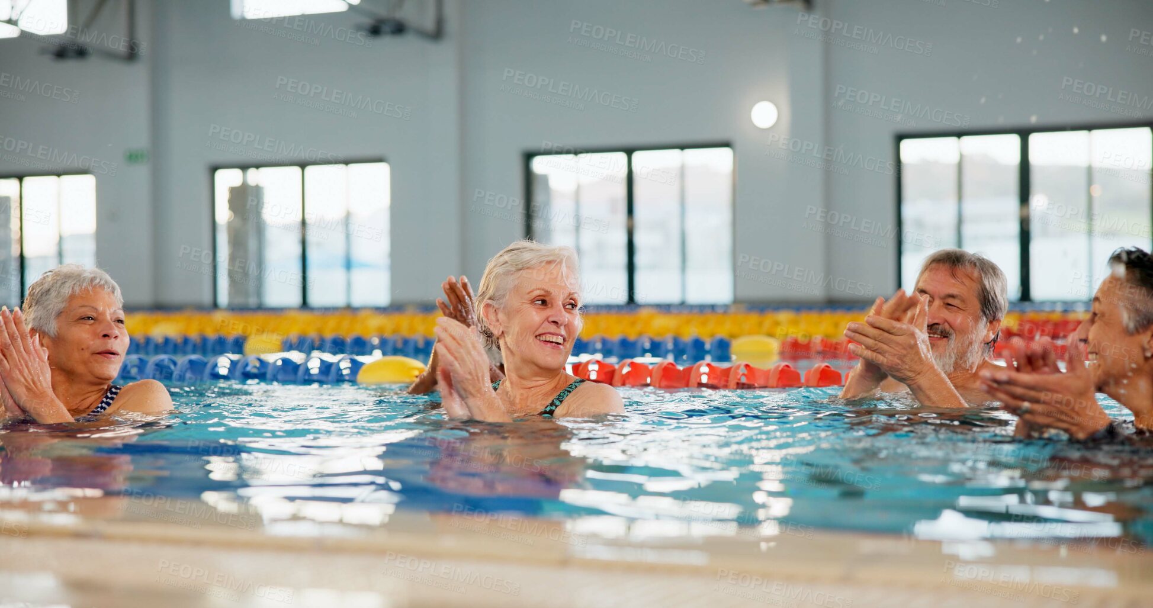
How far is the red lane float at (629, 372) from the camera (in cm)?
577.7
